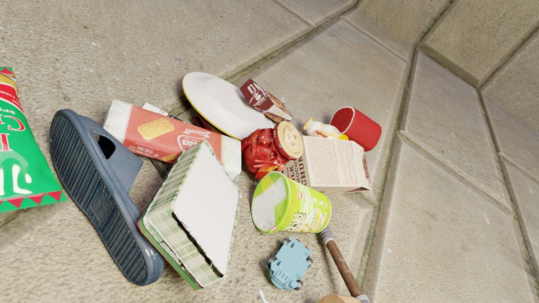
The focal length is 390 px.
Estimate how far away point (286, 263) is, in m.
0.570
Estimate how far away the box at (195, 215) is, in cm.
51.0
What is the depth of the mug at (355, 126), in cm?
96.6
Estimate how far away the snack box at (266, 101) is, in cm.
85.4
